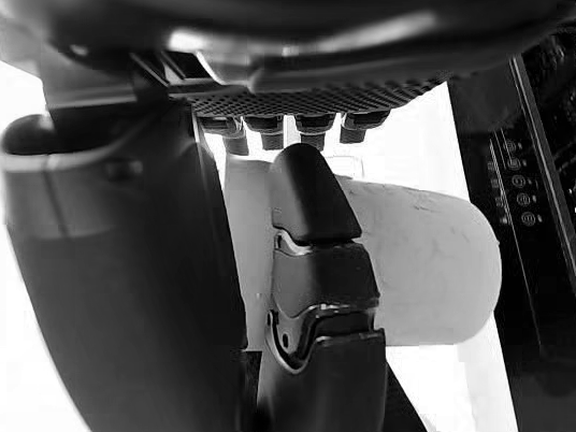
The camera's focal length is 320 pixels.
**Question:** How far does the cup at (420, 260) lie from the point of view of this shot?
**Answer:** 10.8 cm

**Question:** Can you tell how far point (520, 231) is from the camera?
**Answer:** 38.9 cm

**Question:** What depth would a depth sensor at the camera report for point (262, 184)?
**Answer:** 10.2 cm

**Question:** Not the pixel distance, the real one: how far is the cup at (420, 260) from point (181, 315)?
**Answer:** 8.1 cm

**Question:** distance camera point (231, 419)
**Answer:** 6.7 cm

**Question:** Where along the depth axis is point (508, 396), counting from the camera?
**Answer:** 30.0 cm

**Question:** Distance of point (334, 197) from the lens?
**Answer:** 7.9 cm

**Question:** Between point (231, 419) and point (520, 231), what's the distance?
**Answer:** 43.3 cm

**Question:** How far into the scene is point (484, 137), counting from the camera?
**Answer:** 43.1 cm

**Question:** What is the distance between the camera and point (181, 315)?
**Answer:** 5.5 cm

